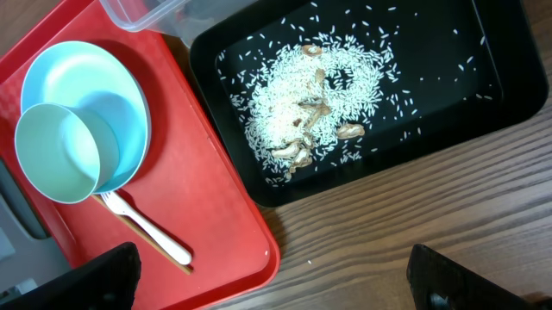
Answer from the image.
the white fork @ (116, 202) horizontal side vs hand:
left
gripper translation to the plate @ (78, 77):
left: 0.246 m; up: 0.014 m; forward: 0.281 m
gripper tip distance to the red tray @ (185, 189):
0.278 m
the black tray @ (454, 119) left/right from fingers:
right: 0.175 m
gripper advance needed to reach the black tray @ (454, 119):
0.189 m
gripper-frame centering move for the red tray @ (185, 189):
left: 0.112 m; down: 0.115 m
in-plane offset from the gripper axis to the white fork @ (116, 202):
left: 0.208 m; down: 0.139 m
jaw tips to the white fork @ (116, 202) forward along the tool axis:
0.233 m
